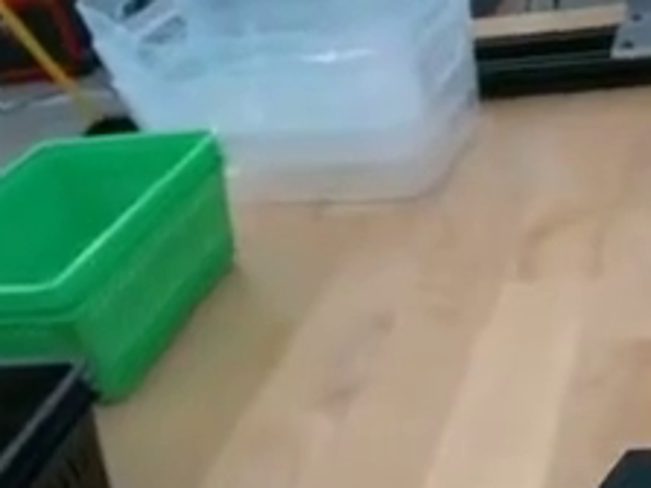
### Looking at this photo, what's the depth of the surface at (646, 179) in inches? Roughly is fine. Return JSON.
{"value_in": 20}

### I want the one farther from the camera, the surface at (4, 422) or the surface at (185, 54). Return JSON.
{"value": "surface at (185, 54)"}

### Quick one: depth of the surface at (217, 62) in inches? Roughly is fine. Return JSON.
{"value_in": 23}

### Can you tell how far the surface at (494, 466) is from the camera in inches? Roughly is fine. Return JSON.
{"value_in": 14}

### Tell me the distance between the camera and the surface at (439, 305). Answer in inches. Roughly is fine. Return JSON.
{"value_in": 18}

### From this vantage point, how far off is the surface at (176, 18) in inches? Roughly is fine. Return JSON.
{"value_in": 26}

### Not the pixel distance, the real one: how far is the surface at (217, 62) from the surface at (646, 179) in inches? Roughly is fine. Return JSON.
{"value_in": 10}

